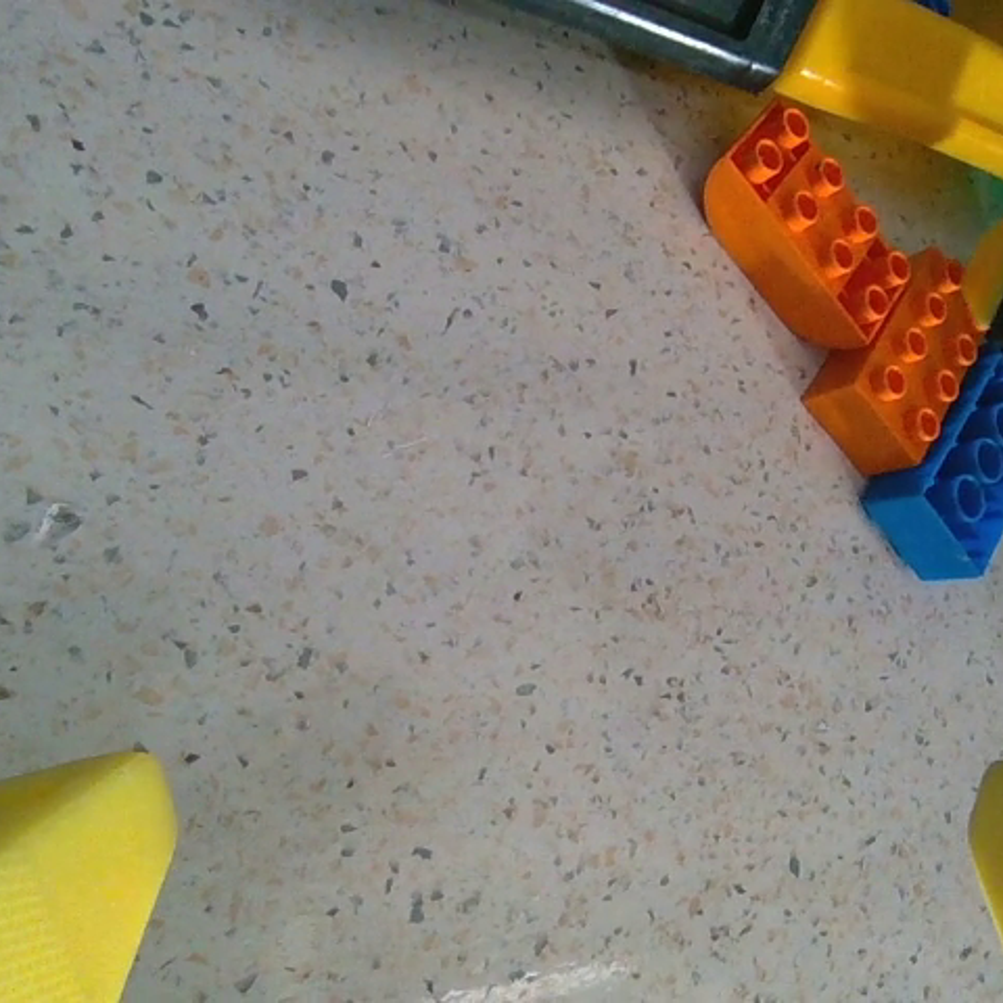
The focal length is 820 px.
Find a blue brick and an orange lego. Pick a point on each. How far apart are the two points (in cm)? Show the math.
Blue brick: pixel (941, 510), depth ≈ 22.4 cm
Orange lego: pixel (782, 210), depth ≈ 20.7 cm
Gap in the image plane ≈ 9.1 cm
Depth gap = 22.4 − 20.7 = 1.7 cm
Total distance = √(gap in the image plane² + depth gap²) = √(9.1² + 1.7²) = 9.3 cm
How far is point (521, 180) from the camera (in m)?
0.193
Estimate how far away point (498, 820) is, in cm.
16.8
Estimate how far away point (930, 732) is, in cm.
23.7
